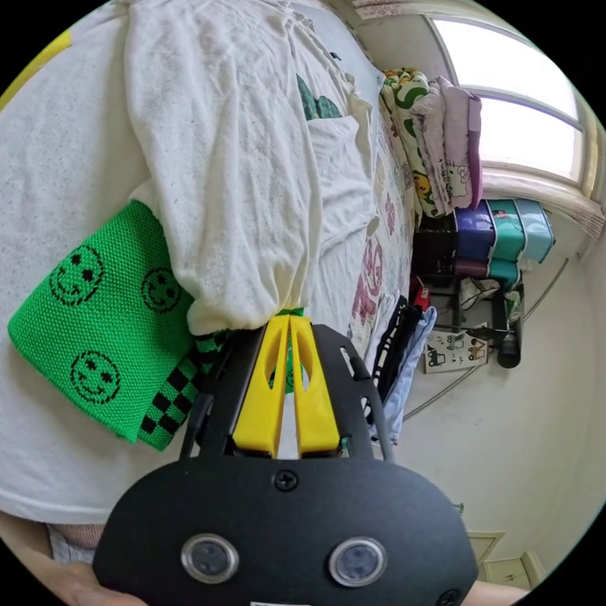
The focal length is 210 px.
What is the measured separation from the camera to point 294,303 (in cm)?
19.2

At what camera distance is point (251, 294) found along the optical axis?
136mm

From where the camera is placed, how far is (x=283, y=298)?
0.175 metres

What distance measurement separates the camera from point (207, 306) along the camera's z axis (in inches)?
4.38

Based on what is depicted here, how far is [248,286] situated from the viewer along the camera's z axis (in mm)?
133

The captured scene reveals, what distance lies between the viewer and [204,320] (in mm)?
116
